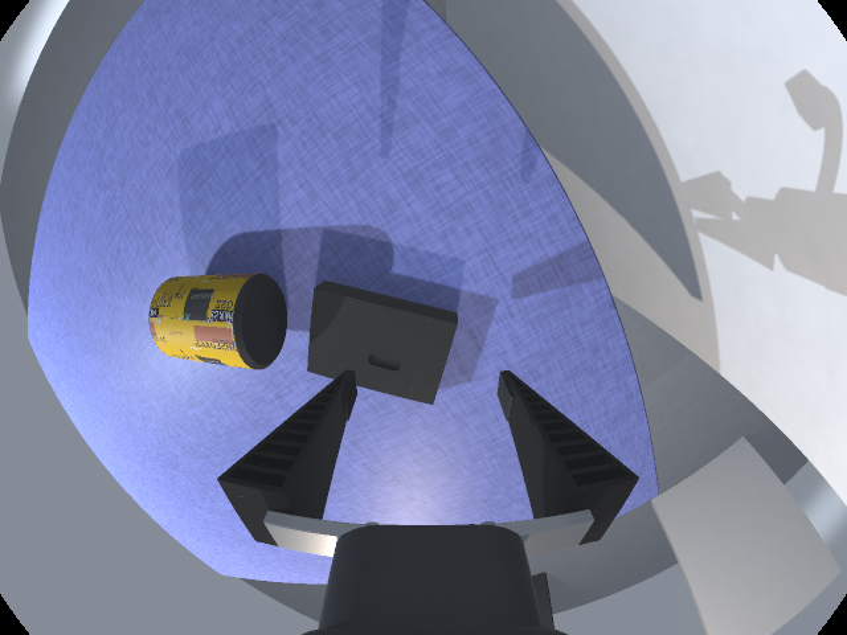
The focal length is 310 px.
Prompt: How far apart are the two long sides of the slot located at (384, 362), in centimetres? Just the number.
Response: 1.0

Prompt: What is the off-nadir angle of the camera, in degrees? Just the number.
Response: 21

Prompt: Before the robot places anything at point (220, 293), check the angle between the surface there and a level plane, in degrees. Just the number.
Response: 54

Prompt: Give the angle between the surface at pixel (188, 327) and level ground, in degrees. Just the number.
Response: 11

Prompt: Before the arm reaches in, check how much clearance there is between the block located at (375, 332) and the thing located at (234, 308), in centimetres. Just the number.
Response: 2.4

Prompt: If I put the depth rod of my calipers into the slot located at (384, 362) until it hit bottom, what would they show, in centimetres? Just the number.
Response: 0.3

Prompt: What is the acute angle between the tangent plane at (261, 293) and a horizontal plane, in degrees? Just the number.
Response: 90

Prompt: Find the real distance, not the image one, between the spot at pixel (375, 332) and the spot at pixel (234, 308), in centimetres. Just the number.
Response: 10.3

